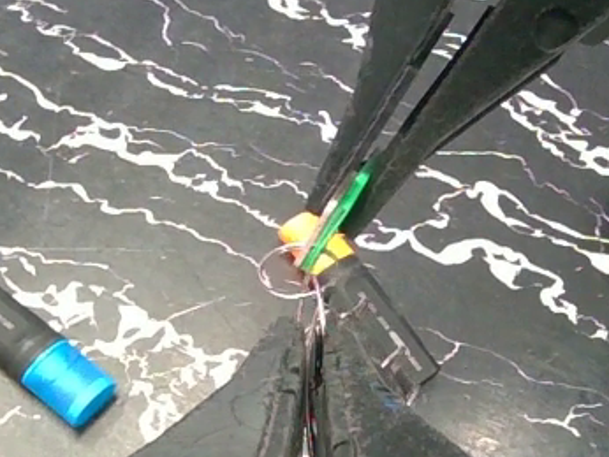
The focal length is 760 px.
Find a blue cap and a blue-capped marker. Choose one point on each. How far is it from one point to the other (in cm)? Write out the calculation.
Blue cap: pixel (66, 378), depth ≈ 33.0 cm
Blue-capped marker: pixel (18, 341), depth ≈ 33.6 cm
Gap in the image plane ≈ 2.8 cm
Depth gap = 33.6 − 33.0 = 0.6 cm
Straight-line distance = √(gap in the image plane² + depth gap²) = √(2.8² + 0.6²) = 2.9 cm
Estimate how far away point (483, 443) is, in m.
0.358
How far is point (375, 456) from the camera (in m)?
0.082
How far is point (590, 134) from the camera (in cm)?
47.5
